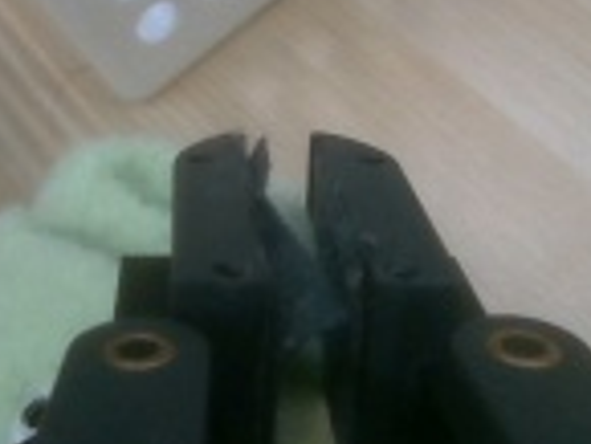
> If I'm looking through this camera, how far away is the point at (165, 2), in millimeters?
Maybe 164mm.
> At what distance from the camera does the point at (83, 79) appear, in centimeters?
Somewhere near 19.3cm.
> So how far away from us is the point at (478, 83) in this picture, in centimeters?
Depth: 17.3cm.
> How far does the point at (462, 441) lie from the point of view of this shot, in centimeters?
7.1cm.
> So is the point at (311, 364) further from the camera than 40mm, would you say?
Yes.
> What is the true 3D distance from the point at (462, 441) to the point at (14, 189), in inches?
Close to 5.4in.
